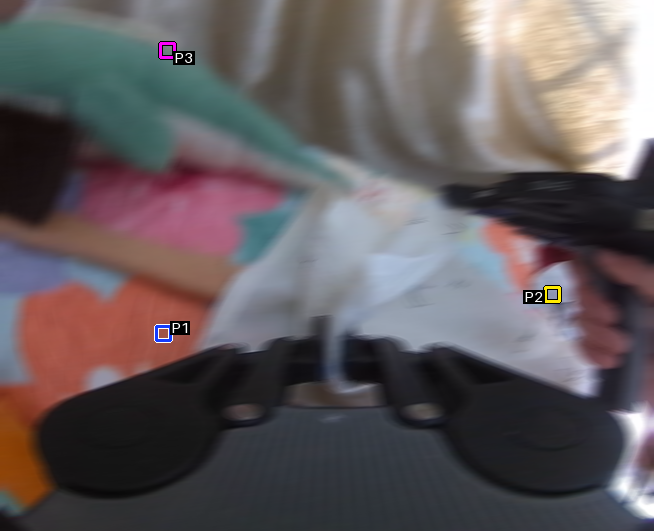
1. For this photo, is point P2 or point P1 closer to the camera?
point P1
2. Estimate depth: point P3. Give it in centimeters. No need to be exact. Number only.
15
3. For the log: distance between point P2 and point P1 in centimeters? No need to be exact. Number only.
44
